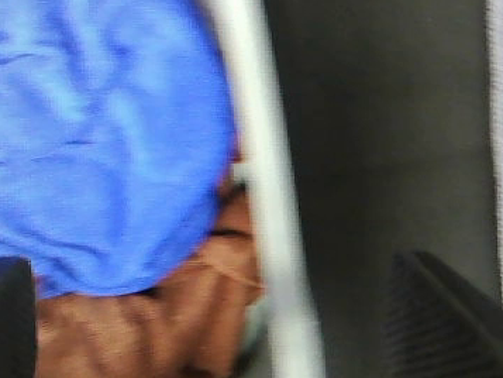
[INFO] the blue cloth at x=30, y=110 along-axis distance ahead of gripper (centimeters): 20.7
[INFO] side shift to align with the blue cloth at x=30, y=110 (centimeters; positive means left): 8.1
